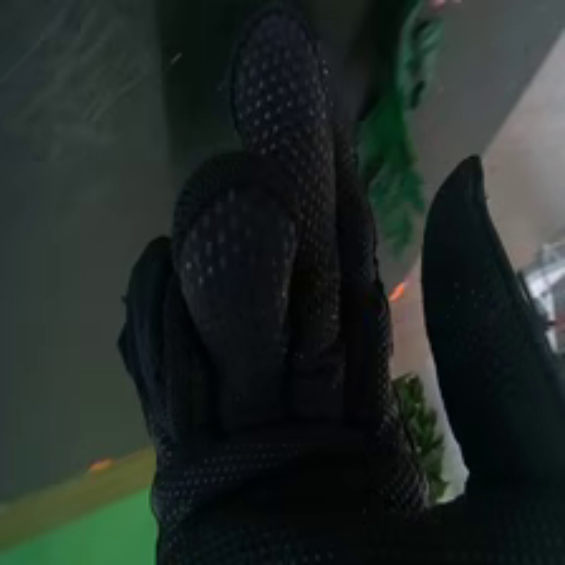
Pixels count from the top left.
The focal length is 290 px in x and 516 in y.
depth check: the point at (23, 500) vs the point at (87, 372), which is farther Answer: the point at (23, 500)
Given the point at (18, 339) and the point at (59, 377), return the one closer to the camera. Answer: the point at (18, 339)
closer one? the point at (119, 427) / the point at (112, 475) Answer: the point at (119, 427)
